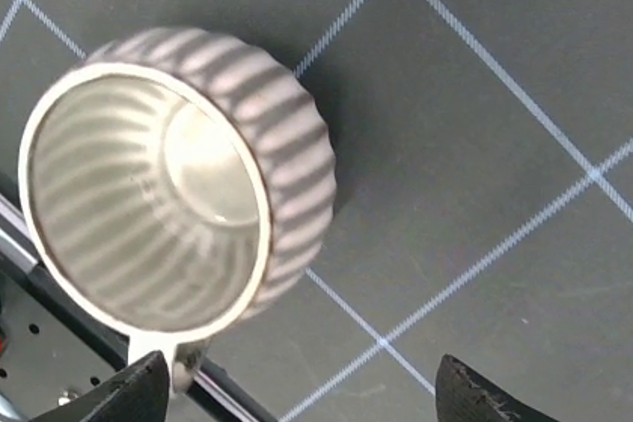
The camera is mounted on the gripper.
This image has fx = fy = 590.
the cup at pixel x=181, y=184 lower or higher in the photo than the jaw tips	higher
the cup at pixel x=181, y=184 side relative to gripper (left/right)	left
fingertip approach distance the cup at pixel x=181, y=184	11 cm
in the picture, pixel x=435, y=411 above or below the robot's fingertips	below
